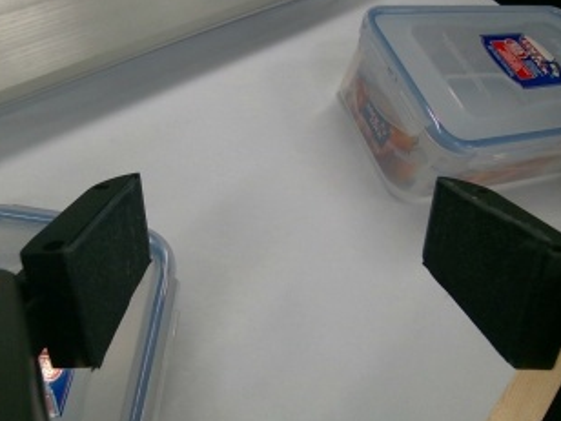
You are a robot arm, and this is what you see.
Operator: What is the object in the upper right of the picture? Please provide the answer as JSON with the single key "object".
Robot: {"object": "plastic food storage container"}
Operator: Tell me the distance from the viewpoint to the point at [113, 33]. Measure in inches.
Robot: The camera is 10.8 inches from the point at [113, 33].
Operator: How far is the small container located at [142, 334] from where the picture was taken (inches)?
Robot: Close to 7.4 inches.
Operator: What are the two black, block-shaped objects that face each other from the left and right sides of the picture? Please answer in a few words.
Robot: The gripper's fingers
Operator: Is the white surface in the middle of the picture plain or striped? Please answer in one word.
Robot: Plain
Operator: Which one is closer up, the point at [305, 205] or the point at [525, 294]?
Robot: Closer: the point at [525, 294]
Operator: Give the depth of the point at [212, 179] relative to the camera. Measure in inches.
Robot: Around 9.8 inches.
